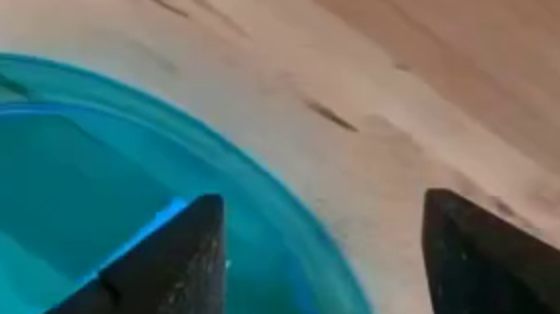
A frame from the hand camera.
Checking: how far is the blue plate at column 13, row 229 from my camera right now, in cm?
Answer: Its depth is about 16.3 cm.
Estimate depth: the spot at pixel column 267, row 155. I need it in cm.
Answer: That's 14.3 cm.
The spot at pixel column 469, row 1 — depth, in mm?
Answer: I'd say 119 mm.
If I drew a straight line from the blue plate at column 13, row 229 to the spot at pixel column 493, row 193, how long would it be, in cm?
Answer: It's about 11.5 cm.
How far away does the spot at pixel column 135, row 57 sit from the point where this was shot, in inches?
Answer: Approximately 5.4 in.
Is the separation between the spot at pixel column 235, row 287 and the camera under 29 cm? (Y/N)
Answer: Y
